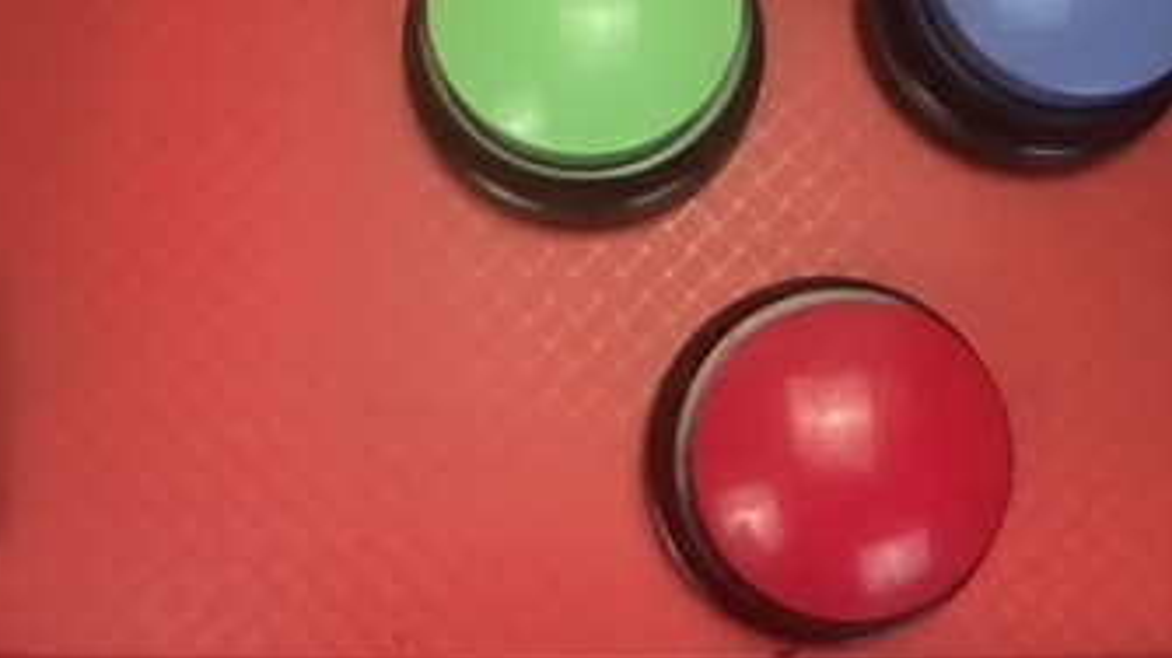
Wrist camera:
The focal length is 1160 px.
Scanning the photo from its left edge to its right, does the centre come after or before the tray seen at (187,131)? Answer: after
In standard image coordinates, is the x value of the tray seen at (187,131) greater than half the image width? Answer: no
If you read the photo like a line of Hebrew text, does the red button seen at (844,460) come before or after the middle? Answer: before
